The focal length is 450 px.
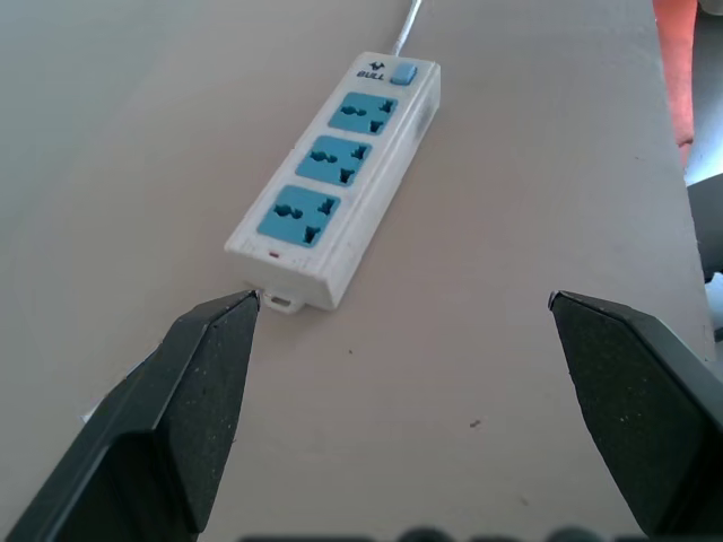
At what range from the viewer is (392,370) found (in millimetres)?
209

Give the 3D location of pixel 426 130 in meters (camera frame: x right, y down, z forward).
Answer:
(0.043, -0.094, 0.293)

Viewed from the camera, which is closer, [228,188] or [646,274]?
[646,274]

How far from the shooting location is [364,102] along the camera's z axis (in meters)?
0.265

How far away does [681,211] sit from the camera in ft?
0.788

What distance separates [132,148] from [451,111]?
0.736ft

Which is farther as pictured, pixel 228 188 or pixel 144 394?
pixel 228 188

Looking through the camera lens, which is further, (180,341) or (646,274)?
(646,274)

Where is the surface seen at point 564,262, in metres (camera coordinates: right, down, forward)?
(0.106, -0.006, 0.231)

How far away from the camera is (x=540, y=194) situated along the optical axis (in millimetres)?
256

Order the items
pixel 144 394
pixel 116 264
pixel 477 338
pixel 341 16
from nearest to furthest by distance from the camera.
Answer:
pixel 144 394 < pixel 477 338 < pixel 116 264 < pixel 341 16

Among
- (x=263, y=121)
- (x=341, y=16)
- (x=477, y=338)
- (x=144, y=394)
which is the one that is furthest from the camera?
(x=341, y=16)

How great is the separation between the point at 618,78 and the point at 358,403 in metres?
0.284

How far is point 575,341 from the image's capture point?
9.1cm

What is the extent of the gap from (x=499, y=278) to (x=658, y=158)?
13.2 centimetres

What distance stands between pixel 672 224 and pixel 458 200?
0.115 meters

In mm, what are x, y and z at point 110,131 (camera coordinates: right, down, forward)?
(-185, -105, 326)

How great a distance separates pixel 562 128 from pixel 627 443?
10.07 inches

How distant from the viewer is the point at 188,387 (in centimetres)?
6.7

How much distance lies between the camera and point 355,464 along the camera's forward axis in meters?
0.189

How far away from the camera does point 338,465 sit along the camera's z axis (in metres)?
0.189

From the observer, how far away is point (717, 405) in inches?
2.38

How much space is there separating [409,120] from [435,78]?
4.4cm
